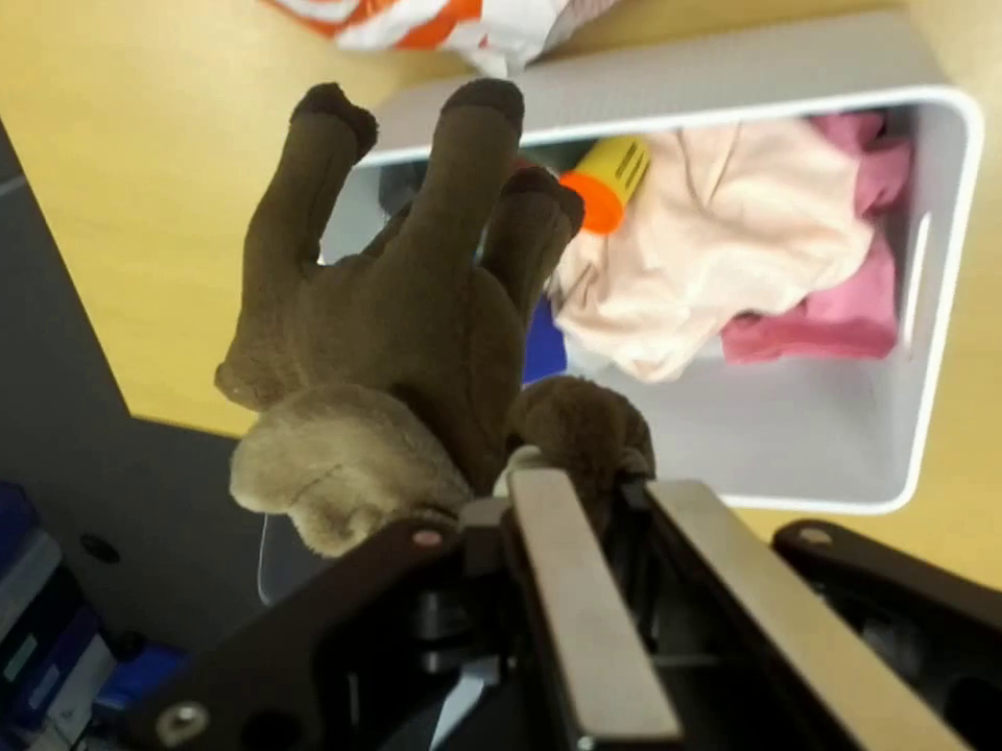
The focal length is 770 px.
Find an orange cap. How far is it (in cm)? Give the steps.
Pixel: (599, 204)
Endpoints: (582, 173), (610, 232)
Size in pixels = √((610 - 582)² + (232 - 173)²) = 65 px
Real size ≈ 4.3 cm
Depth = focal length · real size / size in pixels = 770 · 4.3 / 65 = 50.9 cm
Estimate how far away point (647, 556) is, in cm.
13.1
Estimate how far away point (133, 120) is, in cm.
70.3
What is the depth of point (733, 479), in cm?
57.0
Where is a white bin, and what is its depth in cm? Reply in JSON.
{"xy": [937, 313], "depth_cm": 42.3}
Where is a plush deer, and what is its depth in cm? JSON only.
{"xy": [396, 313], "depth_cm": 18.1}
